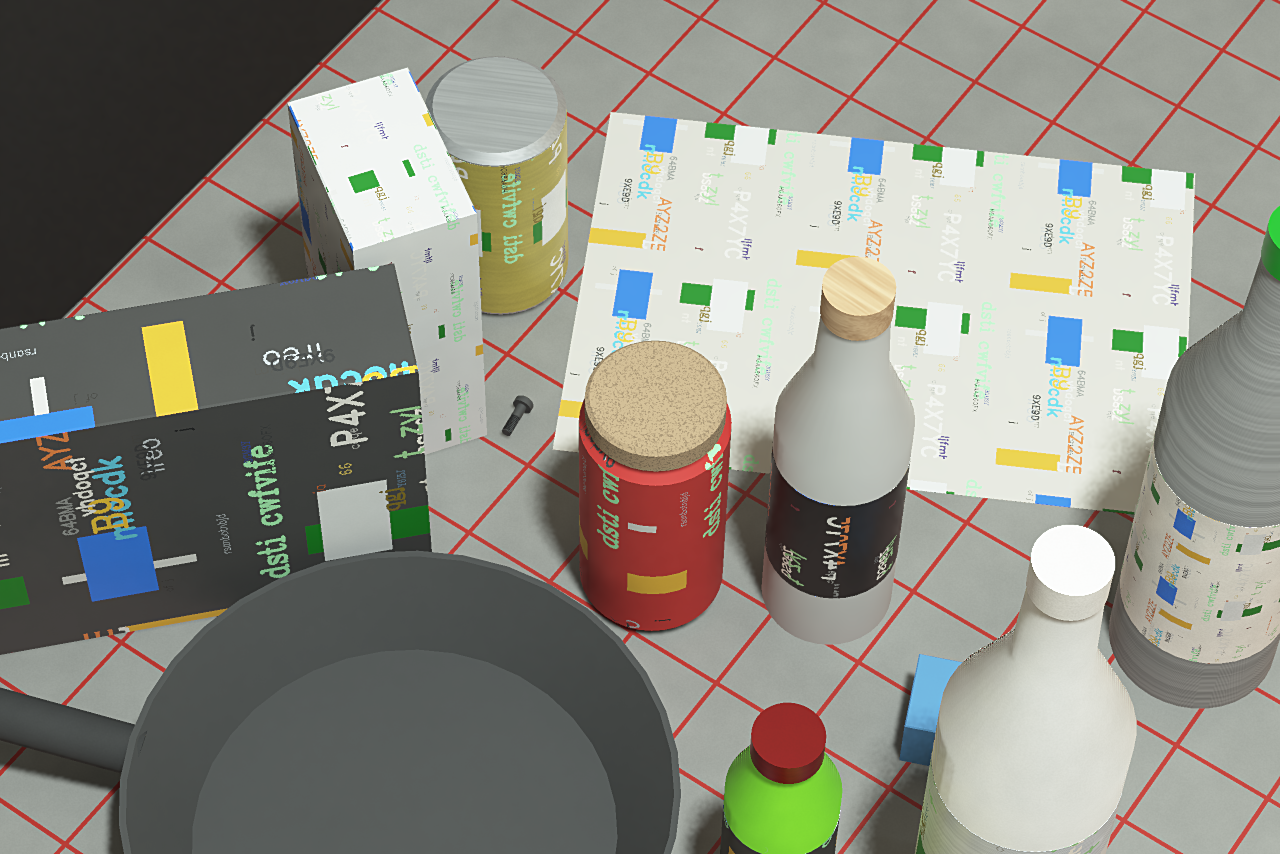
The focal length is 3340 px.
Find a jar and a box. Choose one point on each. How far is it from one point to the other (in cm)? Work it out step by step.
Jar: pixel (653, 485), depth ≈ 142.1 cm
Box: pixel (403, 219), depth ≈ 144.3 cm
Gap across the image ≈ 15.7 cm
Depth gap = 144.3 − 142.1 = 2.2 cm
Total distance = √(gap across the image² + depth gap²) = √(15.7² + 2.2²) = 15.9 cm
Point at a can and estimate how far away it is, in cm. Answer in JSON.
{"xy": [509, 173], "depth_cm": 153.4}
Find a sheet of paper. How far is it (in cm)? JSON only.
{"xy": [977, 260], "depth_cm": 164.9}
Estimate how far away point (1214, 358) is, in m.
1.345
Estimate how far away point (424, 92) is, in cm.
170.7
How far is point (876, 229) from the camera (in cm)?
165.9
